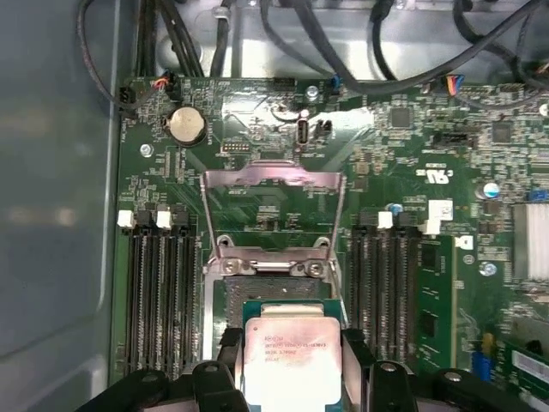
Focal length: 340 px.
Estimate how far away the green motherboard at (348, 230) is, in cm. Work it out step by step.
Physical span ≈ 22.1 cm
Endpoints: (117, 230), (513, 230)
Apparent span = 513 - 117 = 396 px
Depth = focal length · physical span / apparent span = 340 · 22.1 / 396 = 19.0 cm
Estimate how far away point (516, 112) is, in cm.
19.5
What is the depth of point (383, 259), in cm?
18.8
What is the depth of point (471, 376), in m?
0.10
